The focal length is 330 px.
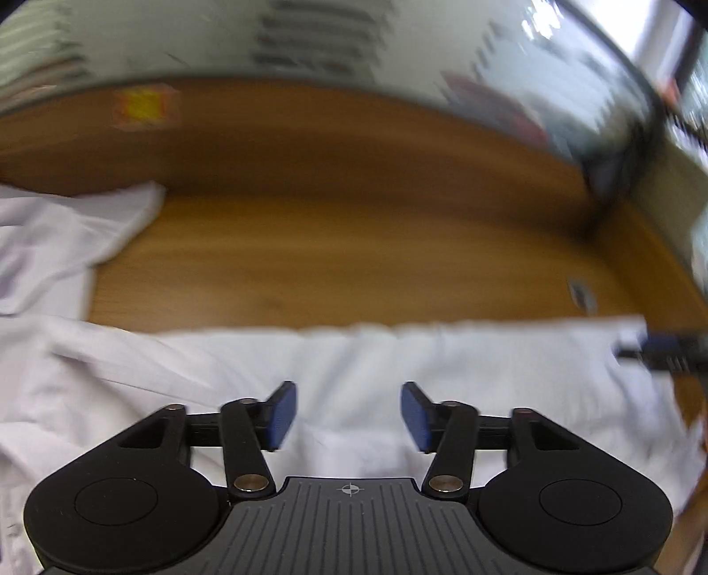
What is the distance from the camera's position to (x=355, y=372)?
9.00 inches

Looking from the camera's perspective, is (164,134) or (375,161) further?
(375,161)

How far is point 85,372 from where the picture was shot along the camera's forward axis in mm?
162

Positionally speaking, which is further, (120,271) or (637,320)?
(637,320)

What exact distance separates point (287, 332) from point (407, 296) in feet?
0.373

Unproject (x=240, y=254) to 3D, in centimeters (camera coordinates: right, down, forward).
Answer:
(-9.8, -4.4, 27.4)

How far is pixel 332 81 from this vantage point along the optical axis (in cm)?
26.7

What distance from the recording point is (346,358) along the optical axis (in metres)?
0.234

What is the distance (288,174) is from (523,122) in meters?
0.301

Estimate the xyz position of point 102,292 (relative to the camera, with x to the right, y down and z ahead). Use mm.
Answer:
(-202, -10, 211)

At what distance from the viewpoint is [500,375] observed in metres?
0.262

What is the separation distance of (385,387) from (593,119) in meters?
0.477

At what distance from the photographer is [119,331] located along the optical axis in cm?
19.6

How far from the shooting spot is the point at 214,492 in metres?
0.055

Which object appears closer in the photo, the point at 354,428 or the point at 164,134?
the point at 354,428

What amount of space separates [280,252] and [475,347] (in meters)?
0.191

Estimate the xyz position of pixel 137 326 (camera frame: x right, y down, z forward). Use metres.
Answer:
(-0.157, 0.015, 0.205)

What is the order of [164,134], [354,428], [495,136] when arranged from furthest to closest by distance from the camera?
[495,136]
[164,134]
[354,428]

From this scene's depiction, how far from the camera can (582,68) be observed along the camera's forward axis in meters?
0.274

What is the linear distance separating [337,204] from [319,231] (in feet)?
0.190

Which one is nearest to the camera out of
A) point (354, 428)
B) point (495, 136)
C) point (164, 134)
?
point (354, 428)

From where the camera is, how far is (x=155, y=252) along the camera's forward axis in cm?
25.1

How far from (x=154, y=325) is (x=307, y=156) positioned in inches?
8.66
